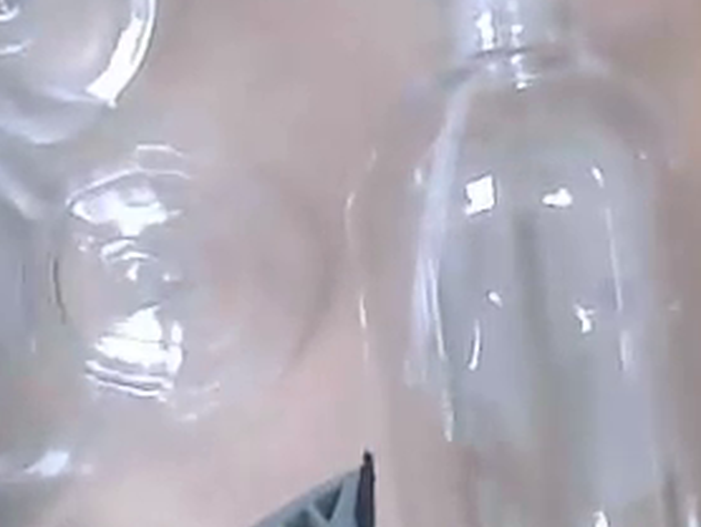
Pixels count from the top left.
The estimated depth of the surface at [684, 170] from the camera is 15.4 centimeters.
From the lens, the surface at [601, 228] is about 15.0 centimeters away.
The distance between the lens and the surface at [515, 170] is 15.4 centimeters.
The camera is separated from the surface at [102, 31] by 16.5 centimeters.
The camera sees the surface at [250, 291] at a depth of 16.5 centimeters.
